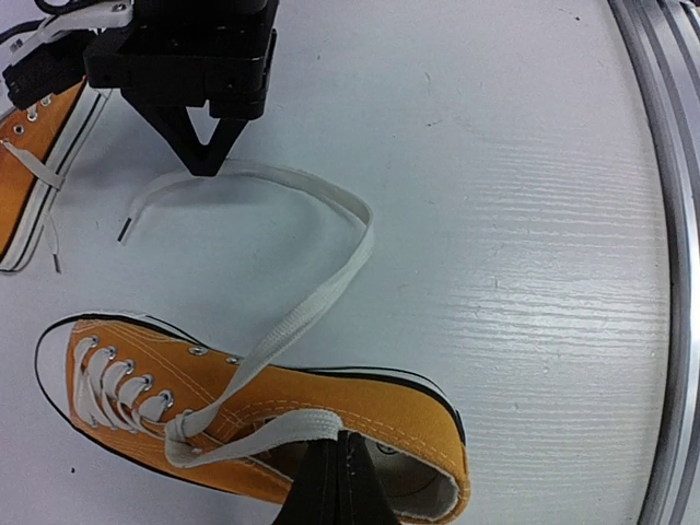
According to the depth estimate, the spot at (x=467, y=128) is 19.4 cm from the camera.
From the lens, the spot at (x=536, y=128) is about 18.6 cm away.
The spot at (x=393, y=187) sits 19.5 cm from the camera.
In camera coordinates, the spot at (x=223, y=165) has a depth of 21.9 cm.
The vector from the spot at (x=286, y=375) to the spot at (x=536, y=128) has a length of 18.6 cm.
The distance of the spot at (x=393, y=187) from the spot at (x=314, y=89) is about 8.5 cm.
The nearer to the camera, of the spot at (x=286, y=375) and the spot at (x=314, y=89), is the spot at (x=286, y=375).
